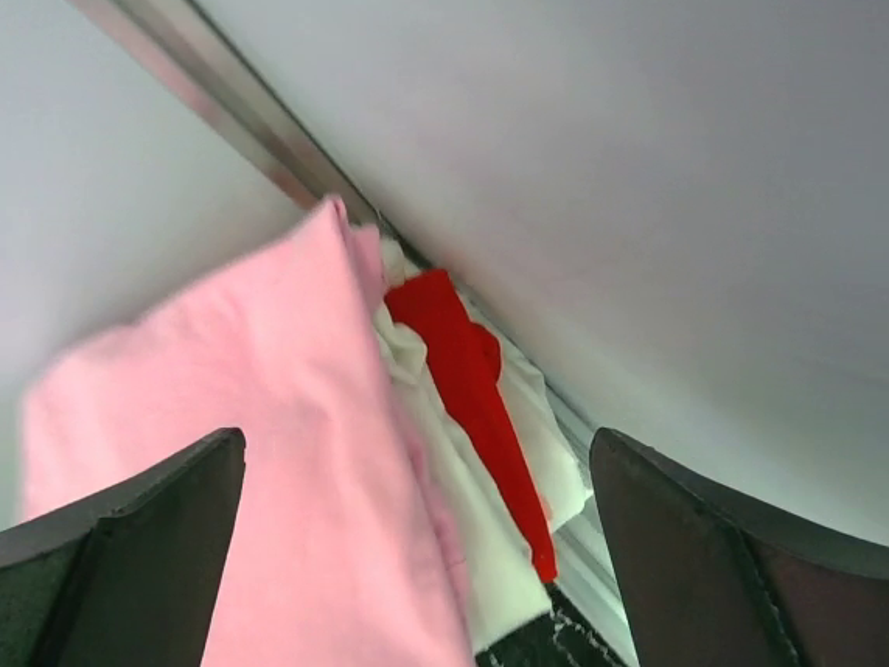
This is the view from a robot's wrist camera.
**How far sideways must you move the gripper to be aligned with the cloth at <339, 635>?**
left by 31 mm

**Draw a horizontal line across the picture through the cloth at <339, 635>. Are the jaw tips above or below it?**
above

